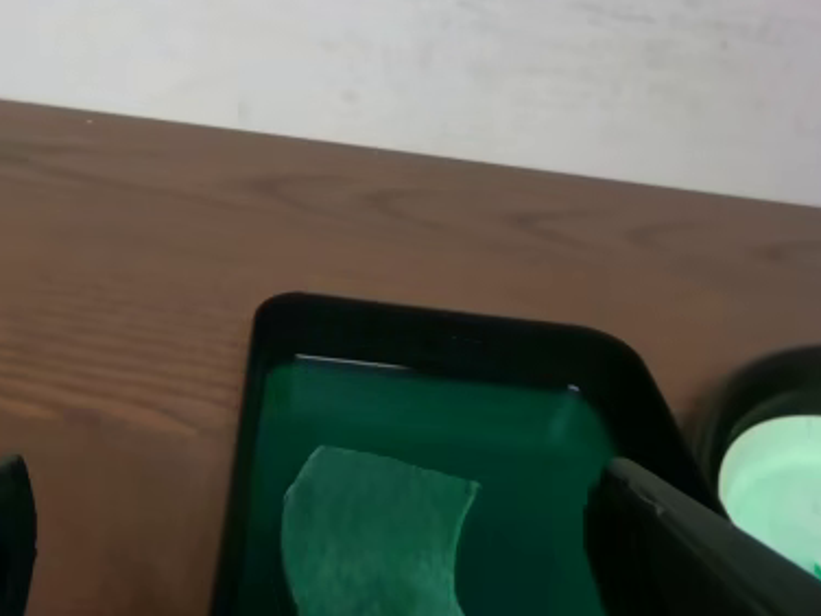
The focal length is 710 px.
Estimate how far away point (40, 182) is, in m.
0.495
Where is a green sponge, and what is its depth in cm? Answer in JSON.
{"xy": [374, 507], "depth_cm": 25.9}
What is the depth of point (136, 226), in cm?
45.9
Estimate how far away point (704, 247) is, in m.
0.534
